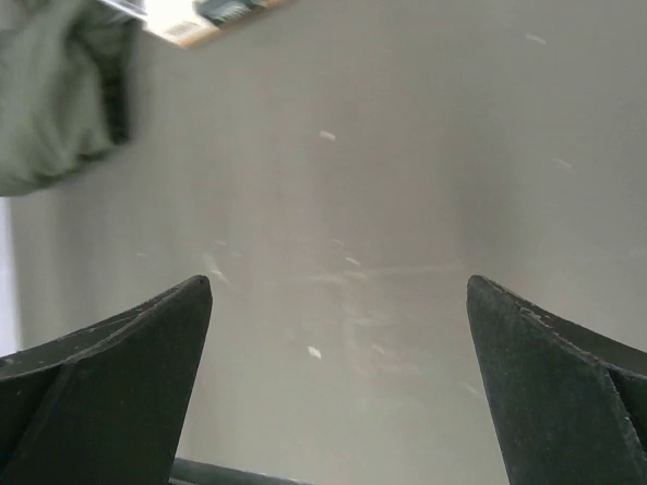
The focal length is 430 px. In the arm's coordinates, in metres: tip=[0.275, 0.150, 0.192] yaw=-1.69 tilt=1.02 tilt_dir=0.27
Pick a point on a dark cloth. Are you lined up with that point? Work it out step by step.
Dark cloth: pixel (63, 55)
Where the gripper would land, going straight down: (471, 264)
Offset right in the picture: about -0.373 m
Offset up in the picture: about 0.195 m
Picture right, in the arm's axes = (cos(yaw), sin(yaw)) = (cos(-1.69), sin(-1.69)) = (-0.119, -0.993)
Picture up, in the arm's axes = (-sin(yaw), cos(yaw)) = (0.993, -0.119)
Move = offset right * picture right + offset up * picture up = -0.373 * (-0.119, -0.993) + 0.195 * (0.993, -0.119) = (0.238, 0.347) m
Goal = tip + move = (0.275, 0.150) + (0.238, 0.347) = (0.513, 0.497) m
Distance to move = sqrt(0.238^2 + 0.347^2) = 0.421 m
Lined up (within 0.02 m)? 0.421 >= 0.02, so no
